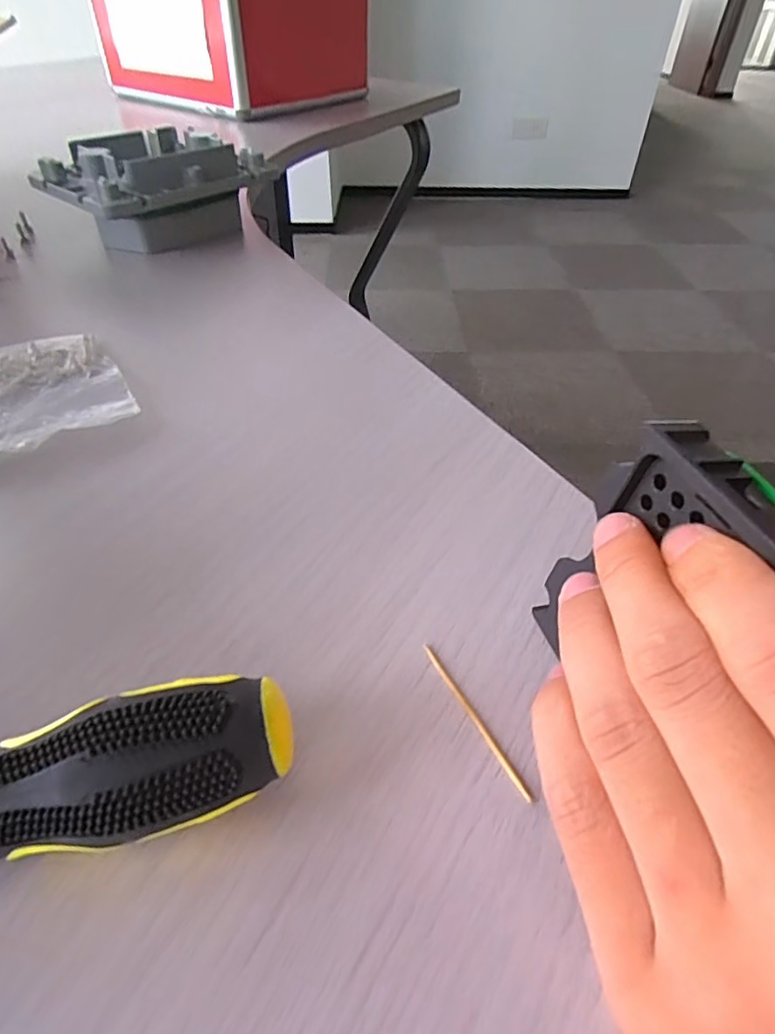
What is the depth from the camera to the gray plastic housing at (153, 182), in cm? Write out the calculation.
Edges: (31, 187), (259, 154)
Real span parallel to the image plane ≈ 17.6 cm
Apparent span = sqrt((259 - 31)^2 + (187 - 154)^2) = 230 px
Focal length ≈ 550 px
Depth = focal length * real span / apparent span = 550 * 17.6 / 230 = 42.1 cm
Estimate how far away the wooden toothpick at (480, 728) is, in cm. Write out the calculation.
Edges: (425, 645), (532, 803)
Real span parallel to the image plane ≈ 5.6 cm
Apparent span = sqrt((532 - 425)^2 + (803 - 645)^2) = 191 px
Depth = focal length * real span / apparent span = 550 * 5.6 / 191 = 16.1 cm
